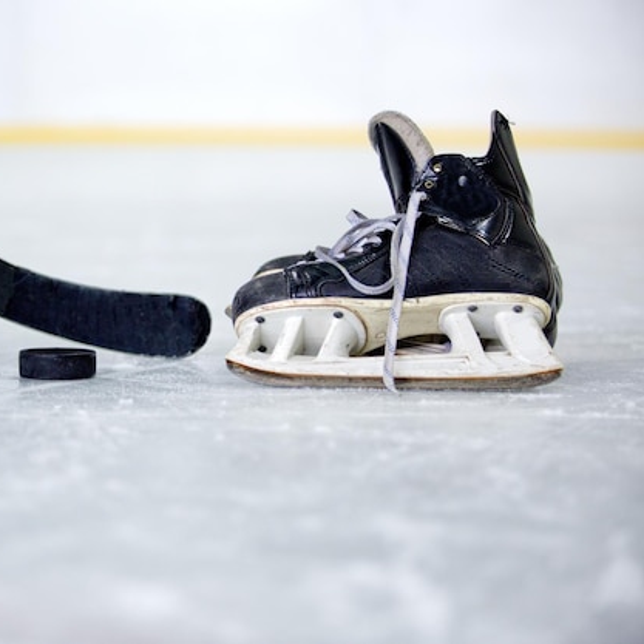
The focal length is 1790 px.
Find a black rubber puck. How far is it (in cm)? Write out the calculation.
Position in the image: (56, 363)
Endpoints: (19, 363), (94, 363)
Apparent span = 94 − 19 = 75 px
True span ≈ 7.7 cm
Distance = focal length × true span ÷ apparent span = 1790 × 7.7 ÷ 75 = 183.8 cm
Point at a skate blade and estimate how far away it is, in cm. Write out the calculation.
Position in the image: (417, 365)
Endpoints: (226, 355), (547, 343)
Apparent span = √((547 − 226)² + (355 − 343)²) = 321 px
True span ≈ 31.2 cm
Distance = focal length × true span ÷ apparent span = 1790 × 31.2 ÷ 321 = 174.0 cm
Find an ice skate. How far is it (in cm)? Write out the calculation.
Position in the image: (414, 281)
Endpoints: (229, 365), (535, 229)
Apparent span = √((535 − 229)² + (365 − 229)²) = 335 px
True span ≈ 32.7 cm
Distance = focal length × true span ÷ apparent span = 1790 × 32.7 ÷ 335 = 174.7 cm
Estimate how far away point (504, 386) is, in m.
1.693
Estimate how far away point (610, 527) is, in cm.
130.1
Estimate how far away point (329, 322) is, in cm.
176.3
